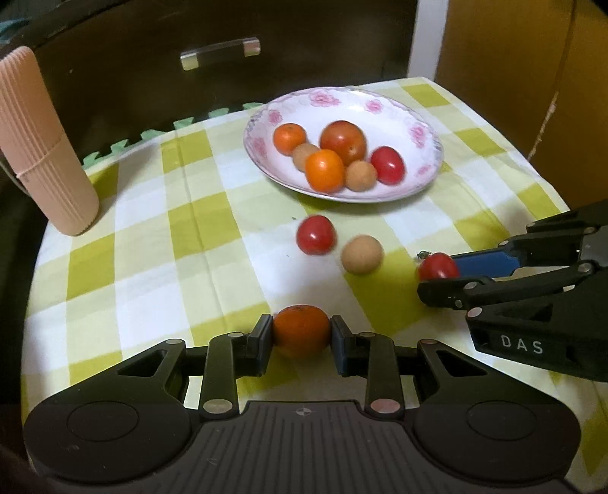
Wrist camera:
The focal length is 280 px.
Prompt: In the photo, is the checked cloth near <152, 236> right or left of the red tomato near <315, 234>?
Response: left

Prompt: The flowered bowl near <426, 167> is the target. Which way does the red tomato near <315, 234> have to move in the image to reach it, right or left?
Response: right

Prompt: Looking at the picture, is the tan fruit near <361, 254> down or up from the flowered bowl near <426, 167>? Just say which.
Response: down

